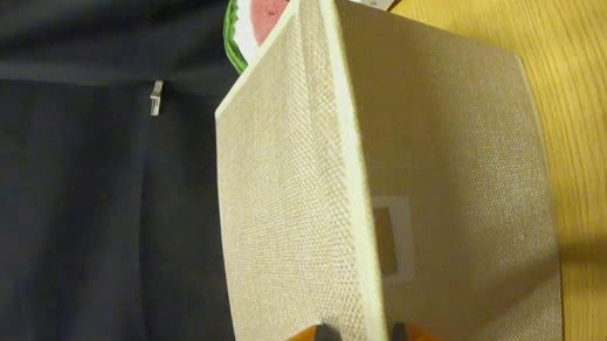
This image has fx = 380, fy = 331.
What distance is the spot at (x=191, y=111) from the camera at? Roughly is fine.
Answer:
108 cm
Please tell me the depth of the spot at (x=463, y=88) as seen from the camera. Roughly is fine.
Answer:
19 cm
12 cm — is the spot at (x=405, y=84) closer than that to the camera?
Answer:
no
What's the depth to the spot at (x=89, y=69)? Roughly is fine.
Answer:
96 cm
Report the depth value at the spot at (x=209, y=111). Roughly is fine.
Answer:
110 cm
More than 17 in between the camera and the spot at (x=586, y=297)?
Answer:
no
